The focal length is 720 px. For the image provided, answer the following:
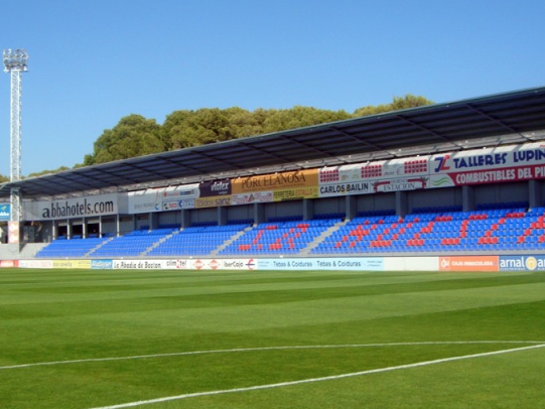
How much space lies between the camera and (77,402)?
7750 mm

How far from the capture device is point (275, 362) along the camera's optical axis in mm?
10216

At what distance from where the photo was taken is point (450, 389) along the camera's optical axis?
26.5 ft

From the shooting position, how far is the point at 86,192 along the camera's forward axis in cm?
7412

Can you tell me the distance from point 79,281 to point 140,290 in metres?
9.56

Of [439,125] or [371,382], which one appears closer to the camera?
[371,382]

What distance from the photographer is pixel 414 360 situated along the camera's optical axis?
10.2 m

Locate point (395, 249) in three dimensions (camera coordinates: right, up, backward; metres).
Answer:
(7.71, -2.82, -45.78)

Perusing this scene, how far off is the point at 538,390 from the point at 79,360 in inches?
252

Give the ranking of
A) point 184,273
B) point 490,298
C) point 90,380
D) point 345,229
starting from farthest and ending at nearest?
point 345,229 → point 184,273 → point 490,298 → point 90,380

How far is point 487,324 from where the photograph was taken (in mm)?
14292

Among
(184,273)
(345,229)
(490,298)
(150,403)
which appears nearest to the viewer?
(150,403)

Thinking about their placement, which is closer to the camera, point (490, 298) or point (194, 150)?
point (490, 298)

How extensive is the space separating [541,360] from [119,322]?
30.6 feet

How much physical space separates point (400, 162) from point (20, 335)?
127ft

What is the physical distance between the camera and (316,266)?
4362 centimetres

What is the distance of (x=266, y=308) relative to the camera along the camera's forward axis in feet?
61.4

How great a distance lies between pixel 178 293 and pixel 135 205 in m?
44.8

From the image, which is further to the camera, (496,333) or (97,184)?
(97,184)

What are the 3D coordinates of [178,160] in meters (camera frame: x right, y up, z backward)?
(-7.53, 3.52, -58.01)

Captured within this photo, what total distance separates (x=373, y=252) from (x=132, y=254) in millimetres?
24763

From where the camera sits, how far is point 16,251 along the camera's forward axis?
7149 centimetres

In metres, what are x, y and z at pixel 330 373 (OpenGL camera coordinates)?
(0.74, -2.14, -9.24)
